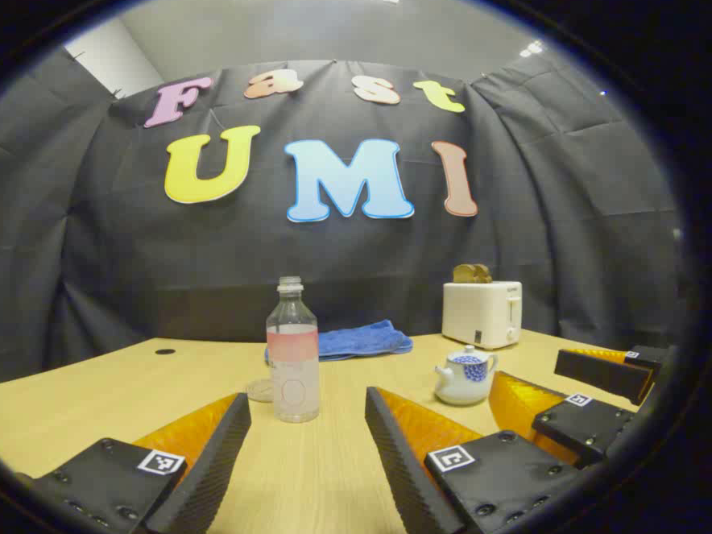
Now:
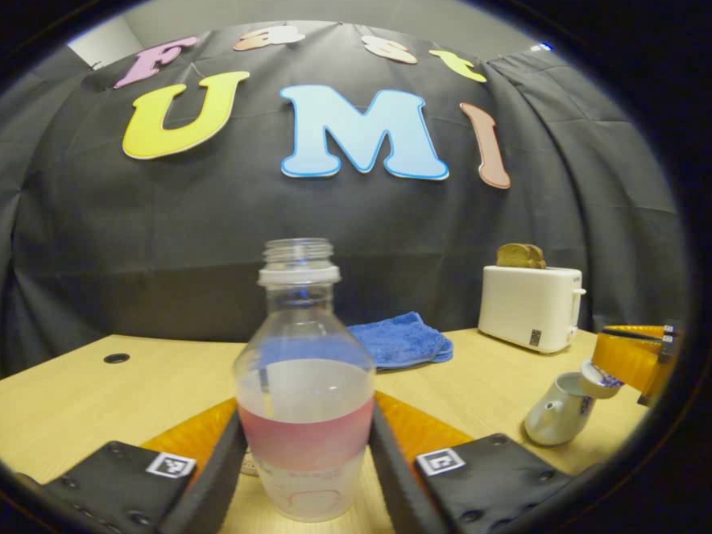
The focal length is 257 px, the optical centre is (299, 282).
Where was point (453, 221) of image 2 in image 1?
[420, 248]
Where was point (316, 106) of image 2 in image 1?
[311, 162]
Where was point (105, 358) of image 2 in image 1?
[155, 352]
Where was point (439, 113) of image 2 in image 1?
[411, 156]
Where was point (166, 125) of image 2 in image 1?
[199, 174]
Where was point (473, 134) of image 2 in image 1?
[441, 171]
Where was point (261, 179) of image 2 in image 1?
[273, 222]
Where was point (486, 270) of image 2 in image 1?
[445, 286]
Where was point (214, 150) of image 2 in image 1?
[238, 197]
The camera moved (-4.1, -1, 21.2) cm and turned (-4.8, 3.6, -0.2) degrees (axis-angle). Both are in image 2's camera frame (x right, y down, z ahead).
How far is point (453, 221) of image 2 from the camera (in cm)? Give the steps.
In image 1: (420, 248)
Lens distortion: too large to triangulate
Depth by eye ~ 51.8 cm
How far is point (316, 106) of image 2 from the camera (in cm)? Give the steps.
In image 1: (311, 162)
Lens distortion: too large to triangulate
Depth by eye ~ 48.5 cm
